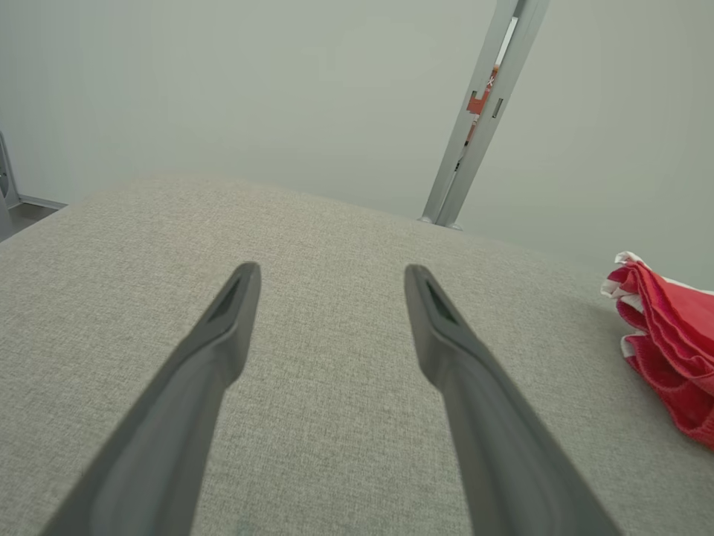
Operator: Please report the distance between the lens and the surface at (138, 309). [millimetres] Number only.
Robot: 235
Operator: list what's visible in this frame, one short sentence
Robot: Two grey gripper fingers, a speckled grey surface, a folded red and white cloth item, a slotted metal post and pale wall panels.
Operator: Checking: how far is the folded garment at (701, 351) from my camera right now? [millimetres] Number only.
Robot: 247
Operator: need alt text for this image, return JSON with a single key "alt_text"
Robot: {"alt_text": "View between two open grey gripper fingers over a speckled grey surface, with folded red and white fabric at the right edge and a metal post behind."}
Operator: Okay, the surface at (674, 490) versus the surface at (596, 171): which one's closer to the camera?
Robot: surface at (674, 490)
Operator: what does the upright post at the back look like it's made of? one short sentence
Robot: It looks like grey metal.
